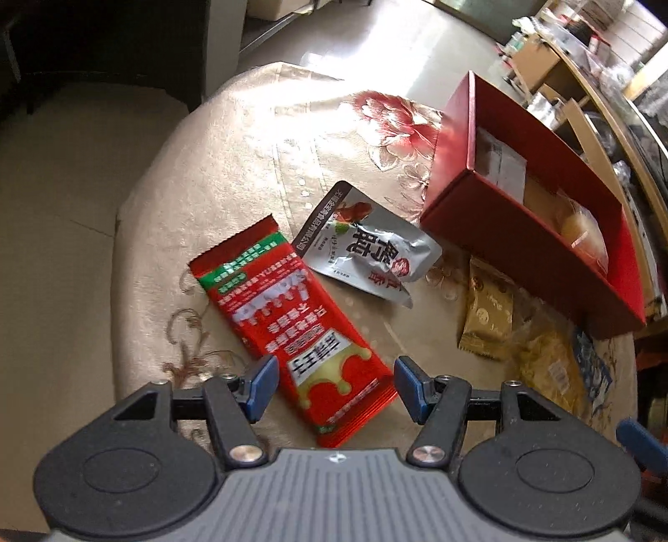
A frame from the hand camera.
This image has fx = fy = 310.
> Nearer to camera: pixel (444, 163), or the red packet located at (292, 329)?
red packet located at (292, 329)
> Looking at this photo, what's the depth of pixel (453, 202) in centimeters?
19.1
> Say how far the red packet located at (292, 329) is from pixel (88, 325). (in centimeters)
40.1
